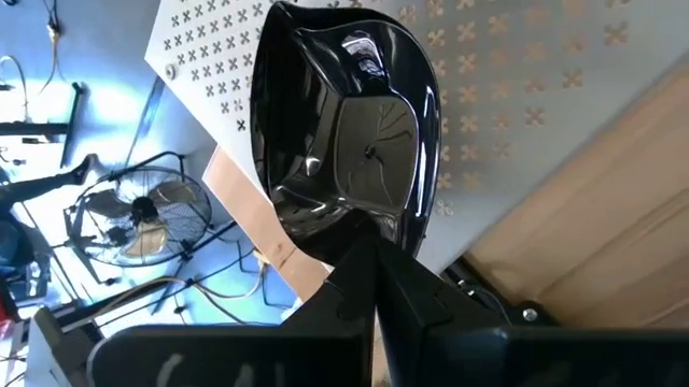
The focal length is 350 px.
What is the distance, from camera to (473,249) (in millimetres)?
297

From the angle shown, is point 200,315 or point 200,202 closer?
point 200,202

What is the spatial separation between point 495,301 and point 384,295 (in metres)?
0.23

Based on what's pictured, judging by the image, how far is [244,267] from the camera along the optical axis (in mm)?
1720

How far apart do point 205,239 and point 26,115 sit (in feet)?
7.57

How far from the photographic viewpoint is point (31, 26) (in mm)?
2450

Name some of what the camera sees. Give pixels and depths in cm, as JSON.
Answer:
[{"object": "held plate", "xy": [350, 135], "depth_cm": 12.7}]

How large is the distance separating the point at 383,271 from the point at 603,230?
236 mm

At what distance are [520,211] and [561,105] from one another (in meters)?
0.17

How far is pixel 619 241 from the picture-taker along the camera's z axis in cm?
24.2

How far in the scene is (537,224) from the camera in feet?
0.88

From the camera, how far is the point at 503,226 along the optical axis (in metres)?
0.28

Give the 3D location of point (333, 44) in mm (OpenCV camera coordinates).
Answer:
(-5, -53, 120)

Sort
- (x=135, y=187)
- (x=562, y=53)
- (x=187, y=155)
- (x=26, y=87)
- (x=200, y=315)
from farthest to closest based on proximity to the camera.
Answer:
(x=26, y=87) > (x=200, y=315) > (x=187, y=155) > (x=135, y=187) > (x=562, y=53)

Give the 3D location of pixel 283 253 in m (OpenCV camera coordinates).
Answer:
(-0.074, 0.067, 0.409)

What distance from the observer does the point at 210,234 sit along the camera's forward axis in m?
1.74

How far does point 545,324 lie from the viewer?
263 millimetres

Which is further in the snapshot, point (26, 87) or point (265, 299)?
point (26, 87)
